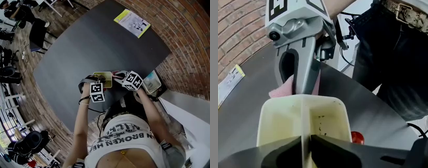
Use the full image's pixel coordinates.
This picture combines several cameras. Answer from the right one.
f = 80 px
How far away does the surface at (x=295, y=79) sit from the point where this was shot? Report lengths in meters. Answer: Estimated at 0.111 m.
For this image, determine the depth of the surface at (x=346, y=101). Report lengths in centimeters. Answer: Roughly 19.4 cm.
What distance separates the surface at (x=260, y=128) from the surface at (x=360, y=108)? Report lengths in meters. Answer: Best guess: 0.205 m.
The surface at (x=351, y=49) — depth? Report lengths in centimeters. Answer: The surface at (x=351, y=49) sits about 130.7 cm away.
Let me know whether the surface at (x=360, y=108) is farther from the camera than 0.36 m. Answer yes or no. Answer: no
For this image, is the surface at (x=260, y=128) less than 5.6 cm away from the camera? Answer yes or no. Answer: no
